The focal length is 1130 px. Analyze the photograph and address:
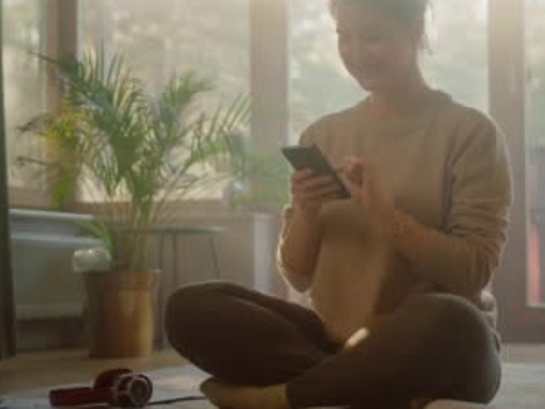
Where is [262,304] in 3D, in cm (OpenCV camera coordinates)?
(-2, 20, 223)

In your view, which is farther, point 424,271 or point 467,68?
point 467,68

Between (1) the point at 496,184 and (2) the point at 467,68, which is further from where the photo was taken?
(2) the point at 467,68

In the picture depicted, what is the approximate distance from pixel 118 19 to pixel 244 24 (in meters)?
0.64

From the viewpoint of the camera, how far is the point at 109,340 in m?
4.27

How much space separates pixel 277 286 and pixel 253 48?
3.68 feet

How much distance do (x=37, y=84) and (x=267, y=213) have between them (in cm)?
127

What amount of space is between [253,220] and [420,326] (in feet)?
10.8

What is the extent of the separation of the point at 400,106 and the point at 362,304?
1.36ft

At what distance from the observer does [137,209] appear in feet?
15.1

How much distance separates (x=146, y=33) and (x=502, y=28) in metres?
1.71

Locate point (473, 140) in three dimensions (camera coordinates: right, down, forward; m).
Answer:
(0.38, -0.12, 2.14)

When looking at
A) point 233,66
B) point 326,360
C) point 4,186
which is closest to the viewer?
point 326,360

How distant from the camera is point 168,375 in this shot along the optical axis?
3306 mm

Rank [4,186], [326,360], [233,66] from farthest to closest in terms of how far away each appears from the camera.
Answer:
[233,66] > [4,186] > [326,360]

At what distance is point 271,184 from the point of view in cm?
483

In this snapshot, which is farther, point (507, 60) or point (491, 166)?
point (507, 60)

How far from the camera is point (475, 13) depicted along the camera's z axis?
16.5 feet

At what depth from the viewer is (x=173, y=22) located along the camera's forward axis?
5446mm

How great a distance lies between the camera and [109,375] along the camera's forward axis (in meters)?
2.46

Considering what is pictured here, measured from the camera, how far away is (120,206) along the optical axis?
530 centimetres

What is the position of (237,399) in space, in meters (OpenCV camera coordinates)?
(-0.07, 0.37, 2.16)

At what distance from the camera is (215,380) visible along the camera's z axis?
7.48 feet
